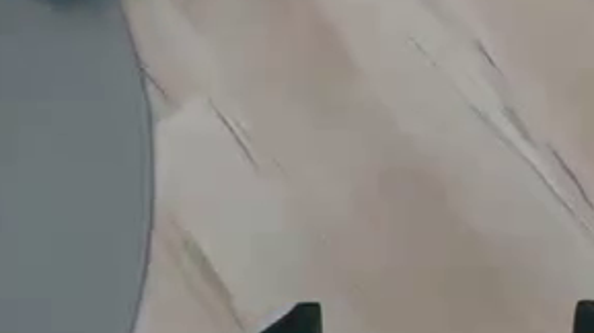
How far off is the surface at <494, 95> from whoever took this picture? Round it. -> 25 cm.
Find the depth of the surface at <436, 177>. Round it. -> 25 cm.
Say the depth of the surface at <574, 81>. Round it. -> 25 cm.
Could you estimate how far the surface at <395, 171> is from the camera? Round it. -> 25 cm.
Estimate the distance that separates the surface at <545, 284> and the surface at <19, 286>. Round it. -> 20 cm.
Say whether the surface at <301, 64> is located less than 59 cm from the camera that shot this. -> Yes.
